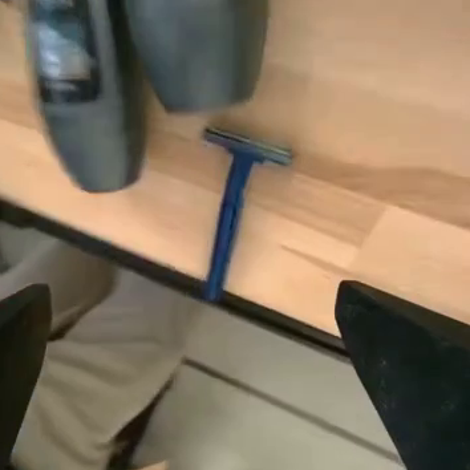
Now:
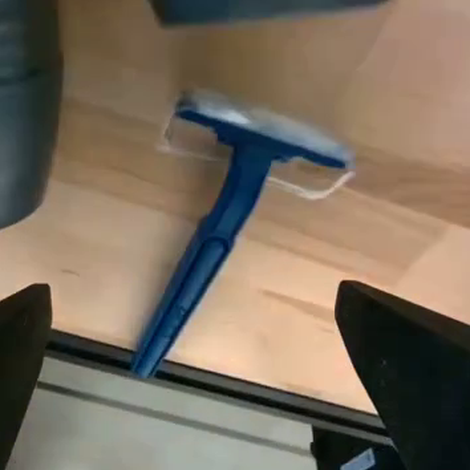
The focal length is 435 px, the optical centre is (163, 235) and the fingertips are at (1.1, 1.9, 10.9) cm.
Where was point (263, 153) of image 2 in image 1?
[248, 157]
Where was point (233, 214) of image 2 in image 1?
[234, 188]
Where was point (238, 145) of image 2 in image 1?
[236, 153]
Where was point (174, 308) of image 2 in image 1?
[218, 252]
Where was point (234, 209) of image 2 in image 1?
[234, 185]
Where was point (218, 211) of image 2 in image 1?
[227, 187]
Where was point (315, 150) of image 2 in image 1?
[272, 158]
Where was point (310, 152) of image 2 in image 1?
[270, 158]
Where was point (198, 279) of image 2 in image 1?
[225, 231]
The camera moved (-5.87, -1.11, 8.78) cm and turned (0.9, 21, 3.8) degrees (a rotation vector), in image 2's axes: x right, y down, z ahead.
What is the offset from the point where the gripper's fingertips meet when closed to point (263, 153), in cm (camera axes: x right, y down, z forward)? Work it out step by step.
Same point in image 1: (248, 157)
Lens distortion: small
With the camera's turn undone = (248, 157) rotated by (-0.9, -21, -3.8) degrees = (82, 164)
Shift in x = 82 - 263 = -181 px
Pixels from centre = 82 - 163 = -81 px
Depth = (focal length · move right - pixels from centre · move ahead) / shift = (435 · (-5.87) - (-81) · 8.78) / (-181) = (-2553.45 - (-711.18)) / (-181) = -1842.27 / (-181) = 10.2 cm
Right of the camera = (x - centre x) · depth / focal length = (263 - 163) · 10.2 / 435 = 2.3 cm
Down from the camera = (y - centre y) · depth / focal length = (153 - 235) · 10.2 / 435 = -1.9 cm
Offset = (right, down, depth) - fingertips = (2.3, -1.9, 10.2) - (1.1, 1.9, 10.9) = (1.2, -3.8, -0.7) cm
Between the fingers? no
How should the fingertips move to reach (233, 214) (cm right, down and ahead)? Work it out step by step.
Same point in image 1: (234, 188)
Lens distortion: small
With the camera's turn undone = (234, 188) rotated by (-0.9, -21, -3.8) degrees = (70, 195)
Shift in x = 70 - 233 = -163 px
Pixels from centre = 70 - 163 = -93 px
Depth = (focal length · move right - pixels from centre · move ahead) / shift = (435 · (-5.87) - (-93) · 8.78) / (-163) = (-2553.45 - (-816.54)) / (-163) = -1736.91 / (-163) = 10.7 cm
Right of the camera = (x - centre x) · depth / focal length = (233 - 163) · 10.7 / 435 = 1.7 cm
Down from the camera = (y - centre y) · depth / focal length = (214 - 235) · 10.7 / 435 = -0.5 cm
Offset = (right, down, depth) - fingertips = (1.7, -0.5, 10.7) - (1.1, 1.9, 10.9) = (0.6, -2.4, -0.2) cm
Between the fingers? no
